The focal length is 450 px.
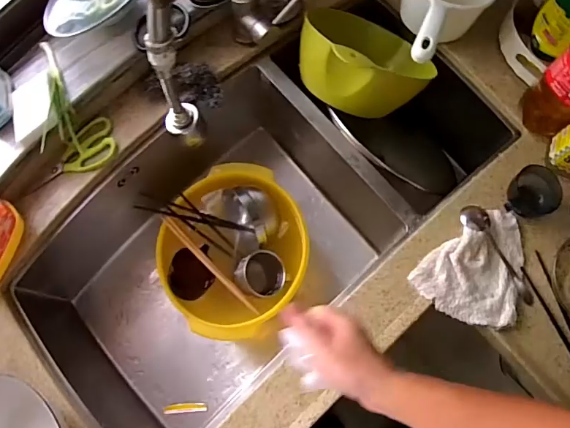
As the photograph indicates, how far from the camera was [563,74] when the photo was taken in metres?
0.515

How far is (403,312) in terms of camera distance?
587 millimetres

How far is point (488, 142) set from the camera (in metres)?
0.862

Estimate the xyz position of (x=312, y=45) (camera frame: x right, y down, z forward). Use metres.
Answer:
(0.027, -0.250, 0.643)

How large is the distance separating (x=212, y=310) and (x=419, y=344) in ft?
2.126

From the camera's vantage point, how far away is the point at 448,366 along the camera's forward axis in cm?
107.4

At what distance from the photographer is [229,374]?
79.0 centimetres

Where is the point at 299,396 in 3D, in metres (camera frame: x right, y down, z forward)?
(0.009, 0.237, 0.564)

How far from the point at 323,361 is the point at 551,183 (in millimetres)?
447

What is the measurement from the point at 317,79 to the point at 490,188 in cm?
31.4

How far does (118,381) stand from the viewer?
0.770 metres

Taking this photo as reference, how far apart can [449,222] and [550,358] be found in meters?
0.260

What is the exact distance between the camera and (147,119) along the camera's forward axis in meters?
0.675

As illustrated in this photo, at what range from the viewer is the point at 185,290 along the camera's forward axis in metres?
0.738

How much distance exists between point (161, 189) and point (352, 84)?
383 mm

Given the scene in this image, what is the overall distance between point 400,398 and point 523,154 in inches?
18.56

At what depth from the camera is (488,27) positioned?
0.698 metres

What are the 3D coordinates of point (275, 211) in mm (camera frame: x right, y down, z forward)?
(-16, -5, 752)
